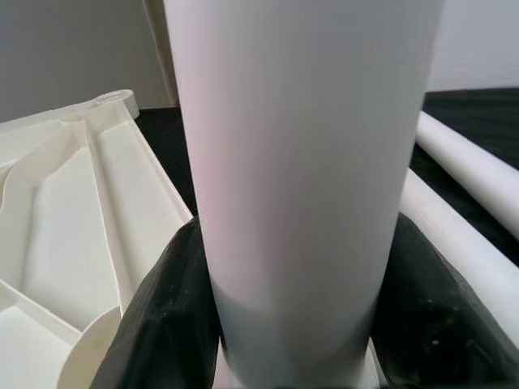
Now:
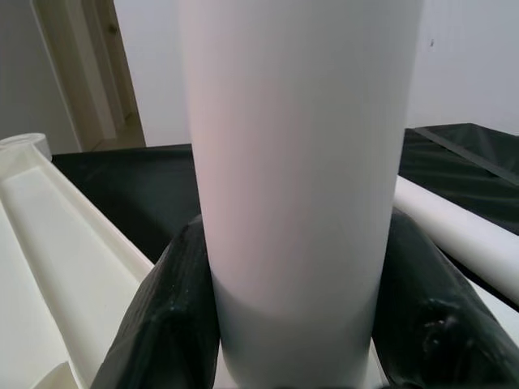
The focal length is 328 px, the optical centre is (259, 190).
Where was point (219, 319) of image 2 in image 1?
on the gripper
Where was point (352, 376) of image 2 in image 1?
on the gripper
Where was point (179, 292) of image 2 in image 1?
on the gripper
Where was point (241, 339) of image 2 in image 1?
on the gripper
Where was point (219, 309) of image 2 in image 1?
on the gripper
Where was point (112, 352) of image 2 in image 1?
on the gripper
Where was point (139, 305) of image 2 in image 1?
on the gripper
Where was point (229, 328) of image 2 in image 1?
on the gripper
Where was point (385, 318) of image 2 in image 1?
on the gripper
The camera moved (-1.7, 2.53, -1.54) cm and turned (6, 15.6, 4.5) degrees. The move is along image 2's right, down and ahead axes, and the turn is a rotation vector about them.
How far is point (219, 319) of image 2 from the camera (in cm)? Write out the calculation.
In image 1: it moves with the camera, so can't triangulate
Depth by eye: about 7.0 cm
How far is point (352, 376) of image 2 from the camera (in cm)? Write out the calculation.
In image 1: it moves with the camera, so can't triangulate
Depth by eye: about 7.0 cm
